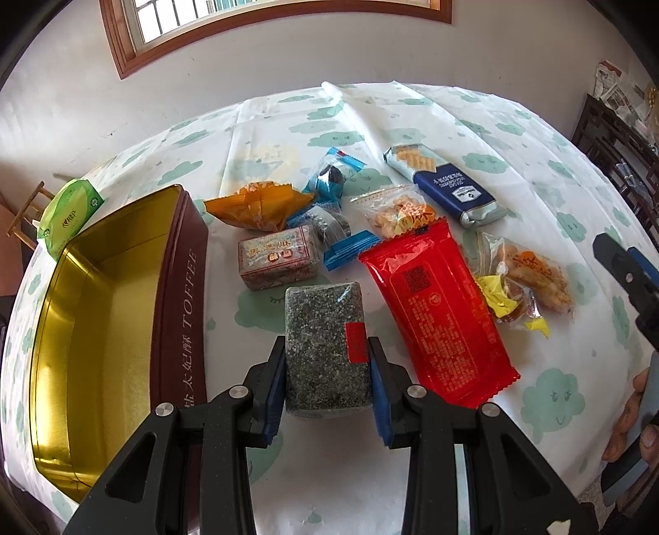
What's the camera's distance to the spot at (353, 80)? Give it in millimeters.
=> 895 millimeters.
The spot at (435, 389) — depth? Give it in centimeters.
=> 11.2 centimeters.
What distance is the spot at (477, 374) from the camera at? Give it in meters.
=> 0.112 meters.
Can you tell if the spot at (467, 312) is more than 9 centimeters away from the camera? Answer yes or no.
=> Yes.
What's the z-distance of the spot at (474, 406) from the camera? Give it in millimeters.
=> 106 millimeters.
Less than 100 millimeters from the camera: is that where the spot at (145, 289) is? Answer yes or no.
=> No.
